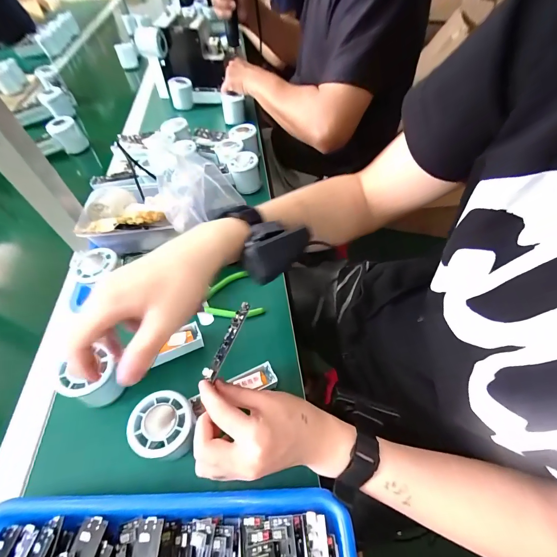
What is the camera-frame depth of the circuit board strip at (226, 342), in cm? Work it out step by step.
Edge pixels: (249, 304), (206, 379)
True span parallel to the image plane ≈ 9.2 cm
Span in the image = sqrt((249 - 206)^2 + (379 - 304)^2) = 86 px
Focal length ≈ 280 px
Depth = focal length * true span / span in the image = 280 * 9.2 / 86 = 30.0 cm
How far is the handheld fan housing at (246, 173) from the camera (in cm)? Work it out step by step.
Edge pixels: (244, 150), (244, 194)
True span parallel to the image plane ≈ 8.6 cm
Span in the image = 194 - 150 = 44 px
Depth = focal length * true span / span in the image = 280 * 8.6 / 44 = 54.7 cm
